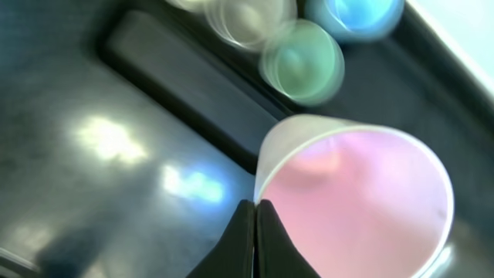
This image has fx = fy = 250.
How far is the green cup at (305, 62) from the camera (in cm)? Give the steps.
True span ≈ 9.3 cm
Endpoints: (283, 93), (327, 32)
Apparent span = √((327 − 283)² + (93 − 32)²) = 75 px
Depth = focal length × true span / apparent span = 250 × 9.3 / 75 = 31.0 cm
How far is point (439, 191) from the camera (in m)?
0.107
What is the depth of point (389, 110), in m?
0.373
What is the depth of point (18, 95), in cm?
29.5
